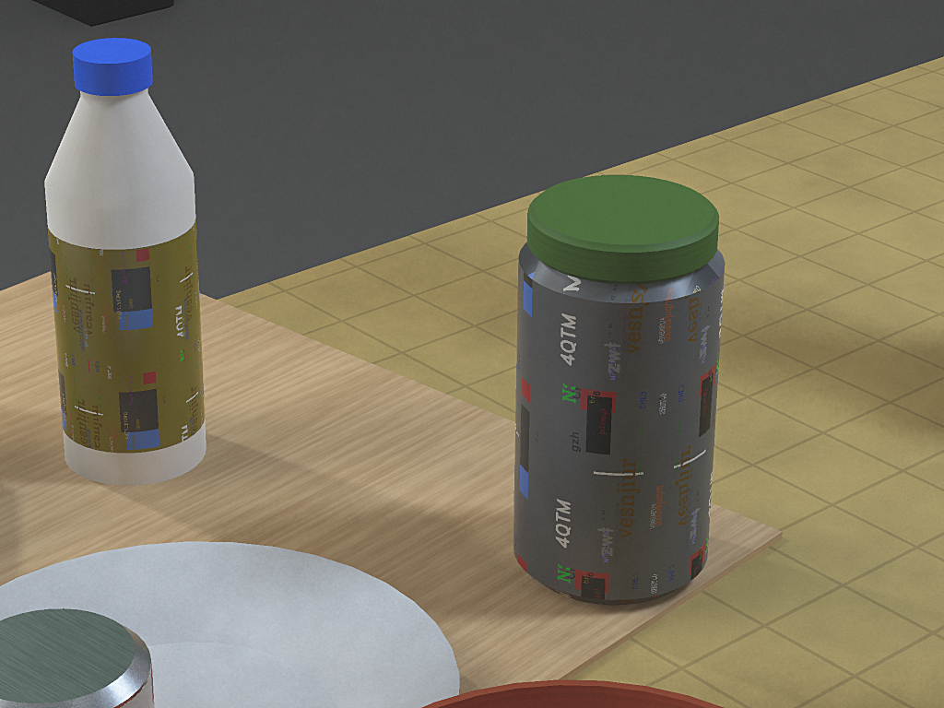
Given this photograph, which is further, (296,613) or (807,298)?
(807,298)

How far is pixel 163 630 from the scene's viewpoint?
888mm

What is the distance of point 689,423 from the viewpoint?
888 mm

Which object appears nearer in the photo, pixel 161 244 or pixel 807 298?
pixel 161 244

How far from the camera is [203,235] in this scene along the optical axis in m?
2.73

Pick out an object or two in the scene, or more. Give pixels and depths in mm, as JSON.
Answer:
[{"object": "bottle", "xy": [124, 277], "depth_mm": 956}]

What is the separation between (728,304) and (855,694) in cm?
32.7

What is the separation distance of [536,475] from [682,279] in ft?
0.31

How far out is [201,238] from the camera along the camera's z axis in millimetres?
2727

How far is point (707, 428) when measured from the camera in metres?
0.90

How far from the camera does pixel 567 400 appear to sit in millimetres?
880

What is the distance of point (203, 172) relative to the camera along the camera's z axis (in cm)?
290.0

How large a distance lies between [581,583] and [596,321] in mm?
108

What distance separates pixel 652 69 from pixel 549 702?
8.311 feet

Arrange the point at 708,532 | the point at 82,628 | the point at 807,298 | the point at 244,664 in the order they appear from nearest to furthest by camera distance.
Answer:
the point at 82,628 < the point at 244,664 < the point at 708,532 < the point at 807,298

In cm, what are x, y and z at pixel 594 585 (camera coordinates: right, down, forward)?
(4.5, 8.6, 90.8)

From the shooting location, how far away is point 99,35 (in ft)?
10.97

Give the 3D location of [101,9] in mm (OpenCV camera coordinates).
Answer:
(-508, -473, 3372)
